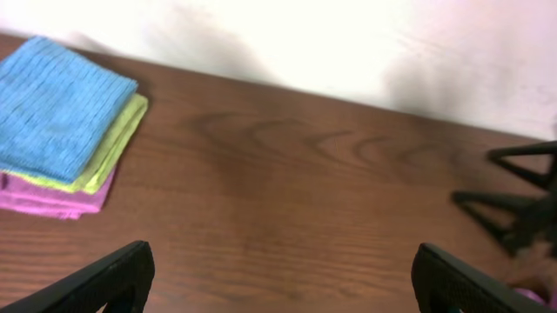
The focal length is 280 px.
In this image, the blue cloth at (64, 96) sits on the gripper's left.
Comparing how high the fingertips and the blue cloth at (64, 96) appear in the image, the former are lower.
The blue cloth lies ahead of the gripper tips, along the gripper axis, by 23.9 centimetres.
